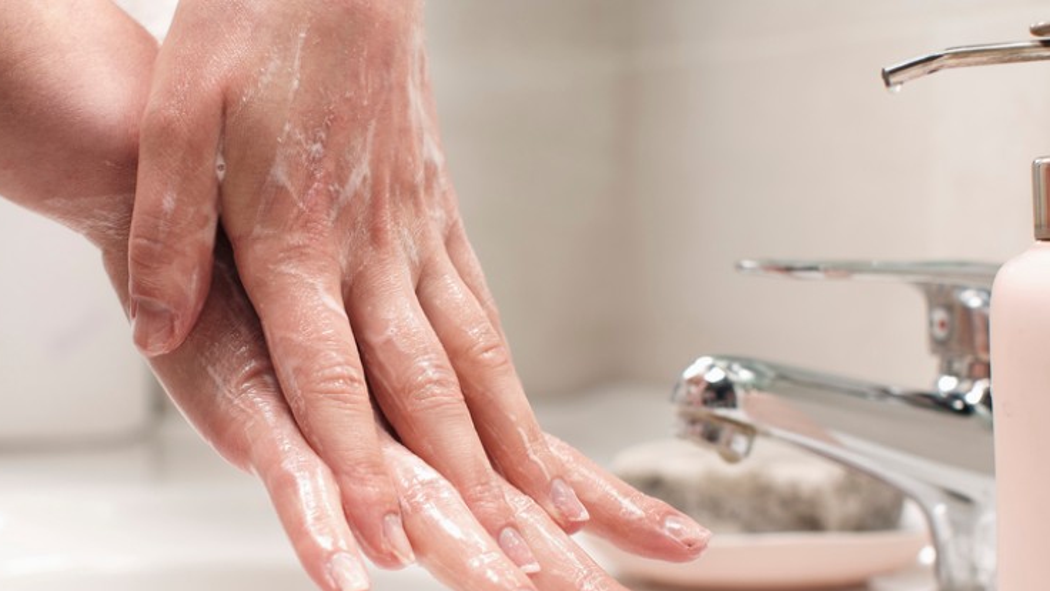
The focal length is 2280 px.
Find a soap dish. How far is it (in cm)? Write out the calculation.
Location: (775, 560)
Endpoints: (607, 567), (922, 553)
Apparent size = sqrt((922 - 607)^2 + (567 - 553)^2) = 315 px
True size ≈ 11.1 cm
Depth = focal length * true size / apparent size = 2280 * 11.1 / 315 = 80.3 cm
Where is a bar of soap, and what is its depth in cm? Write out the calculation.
Location: (761, 488)
Endpoints: (614, 467), (902, 508)
Apparent size = sqrt((902 - 614)^2 + (508 - 467)^2) = 291 px
True size ≈ 10.7 cm
Depth = focal length * true size / apparent size = 2280 * 10.7 / 291 = 83.8 cm
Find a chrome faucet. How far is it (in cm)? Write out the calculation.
Location: (885, 424)
Endpoints: (741, 270), (993, 524)
Apparent size = sqrt((993 - 741)^2 + (524 - 270)^2) = 358 px
True size ≈ 11.8 cm
Depth = focal length * true size / apparent size = 2280 * 11.8 / 358 = 75.2 cm
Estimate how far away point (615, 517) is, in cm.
68.0
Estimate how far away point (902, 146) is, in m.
0.95
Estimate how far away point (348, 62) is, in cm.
71.9
